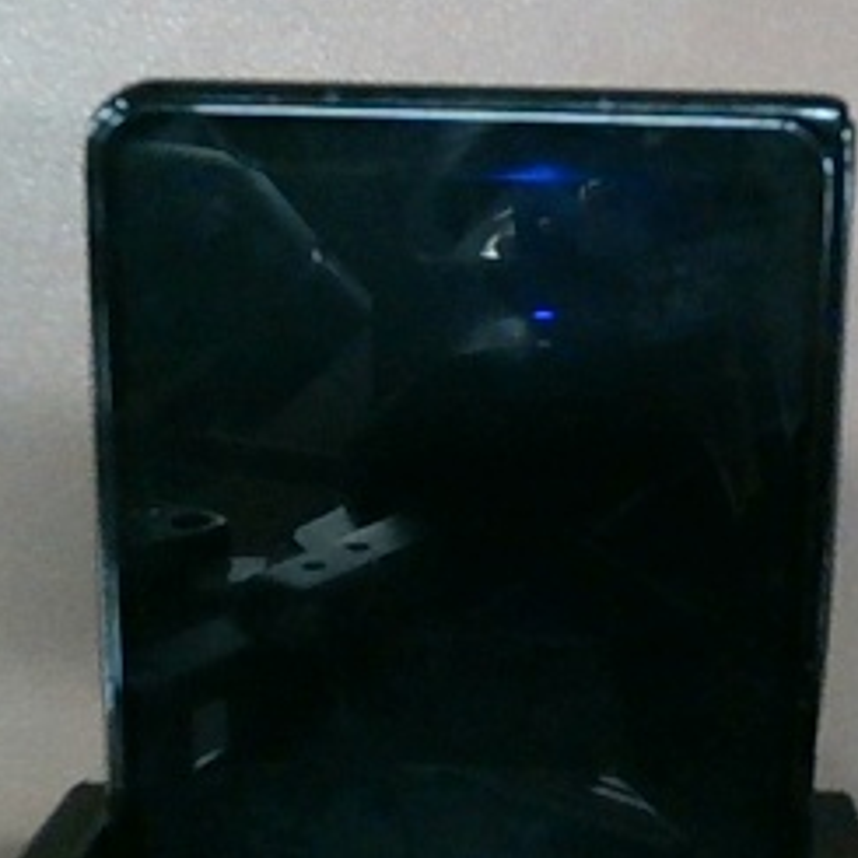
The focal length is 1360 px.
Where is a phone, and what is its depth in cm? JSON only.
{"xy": [471, 365], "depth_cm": 12.2}
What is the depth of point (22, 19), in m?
0.159
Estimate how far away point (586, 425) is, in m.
0.122
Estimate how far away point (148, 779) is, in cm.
13.1
